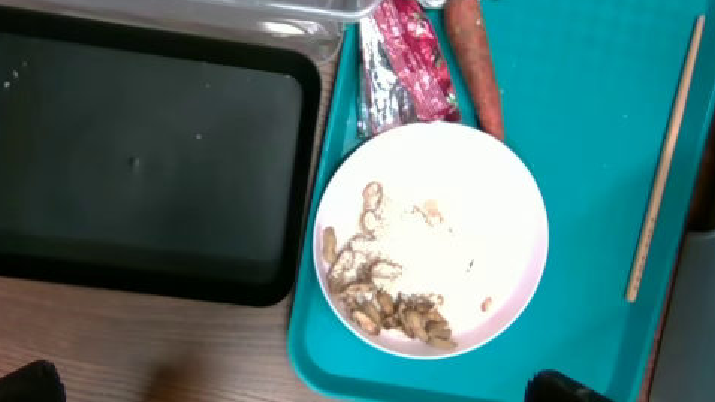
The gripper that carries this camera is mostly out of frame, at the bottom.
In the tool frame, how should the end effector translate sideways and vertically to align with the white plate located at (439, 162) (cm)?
right: 11.3 centimeters; down: 5.7 centimeters
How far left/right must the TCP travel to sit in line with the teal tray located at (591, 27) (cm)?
right: 23.9 centimeters
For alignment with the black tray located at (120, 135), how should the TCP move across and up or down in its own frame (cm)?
left: 13.6 centimeters; down: 3.5 centimeters
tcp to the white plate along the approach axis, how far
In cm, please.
29.3 centimeters
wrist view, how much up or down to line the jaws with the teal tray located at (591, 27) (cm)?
up: 3.9 centimeters
